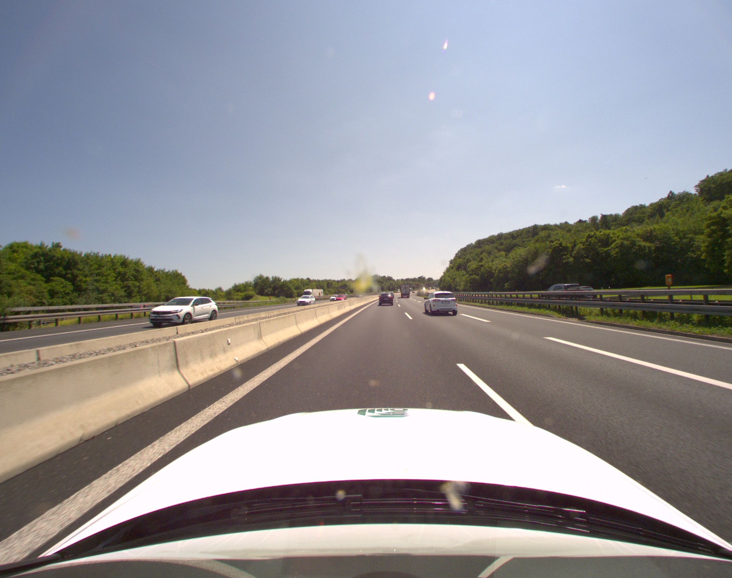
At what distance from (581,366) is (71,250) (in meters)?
72.6

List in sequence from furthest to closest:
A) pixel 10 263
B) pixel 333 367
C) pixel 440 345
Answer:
pixel 10 263 > pixel 440 345 > pixel 333 367

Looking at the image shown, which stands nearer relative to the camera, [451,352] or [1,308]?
[451,352]

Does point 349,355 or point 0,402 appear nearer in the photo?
point 0,402

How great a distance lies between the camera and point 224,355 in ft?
21.8

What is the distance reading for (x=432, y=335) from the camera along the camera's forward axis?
11.0 meters

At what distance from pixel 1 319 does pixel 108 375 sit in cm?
1897

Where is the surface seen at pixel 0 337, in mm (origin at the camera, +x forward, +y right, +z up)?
(13769, -15377, -2020)

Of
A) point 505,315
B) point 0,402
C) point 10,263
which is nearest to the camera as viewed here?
point 0,402

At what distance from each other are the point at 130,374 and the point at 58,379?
94cm

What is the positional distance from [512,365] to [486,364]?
51 centimetres

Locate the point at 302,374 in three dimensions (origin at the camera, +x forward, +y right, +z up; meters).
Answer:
(5.91, -1.19, -1.59)

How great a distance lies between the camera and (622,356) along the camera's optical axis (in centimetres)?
692

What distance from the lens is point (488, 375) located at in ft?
18.2

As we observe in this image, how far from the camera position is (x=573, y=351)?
7644 millimetres

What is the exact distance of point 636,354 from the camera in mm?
7068

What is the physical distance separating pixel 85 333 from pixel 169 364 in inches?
529

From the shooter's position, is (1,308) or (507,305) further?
(507,305)

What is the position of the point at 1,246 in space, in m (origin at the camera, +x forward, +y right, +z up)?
(54.57, -60.80, 7.06)

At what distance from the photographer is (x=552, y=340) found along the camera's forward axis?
9422mm

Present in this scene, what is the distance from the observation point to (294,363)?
271 inches

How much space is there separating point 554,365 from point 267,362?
6140mm

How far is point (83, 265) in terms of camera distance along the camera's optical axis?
57389 mm
